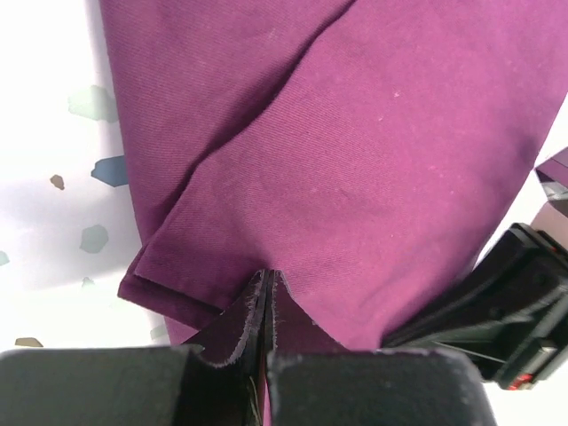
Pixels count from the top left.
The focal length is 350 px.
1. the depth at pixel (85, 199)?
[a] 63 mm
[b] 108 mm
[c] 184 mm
[b] 108 mm
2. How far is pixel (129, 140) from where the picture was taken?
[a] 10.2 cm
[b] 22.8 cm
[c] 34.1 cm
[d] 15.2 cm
[a] 10.2 cm
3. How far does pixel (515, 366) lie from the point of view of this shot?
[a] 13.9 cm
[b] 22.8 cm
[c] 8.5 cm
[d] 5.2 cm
[b] 22.8 cm
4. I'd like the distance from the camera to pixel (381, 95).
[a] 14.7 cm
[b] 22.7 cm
[a] 14.7 cm
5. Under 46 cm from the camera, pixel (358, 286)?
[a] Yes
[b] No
[a] Yes
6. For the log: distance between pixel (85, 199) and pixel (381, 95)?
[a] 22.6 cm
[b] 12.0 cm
[b] 12.0 cm
